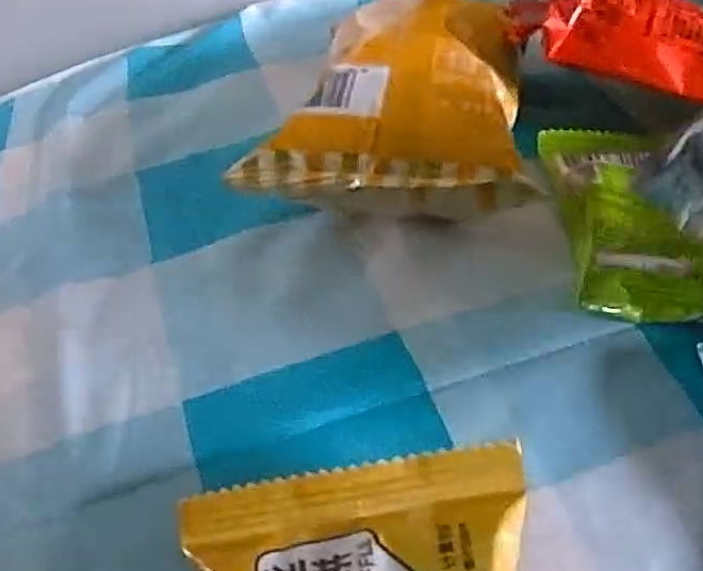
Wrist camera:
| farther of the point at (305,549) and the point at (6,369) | The point at (6,369). |
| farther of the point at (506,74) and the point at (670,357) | The point at (506,74). |
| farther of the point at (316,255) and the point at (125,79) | The point at (125,79). |
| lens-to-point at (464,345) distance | 8 inches. |
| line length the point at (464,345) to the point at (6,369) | 5 inches. |
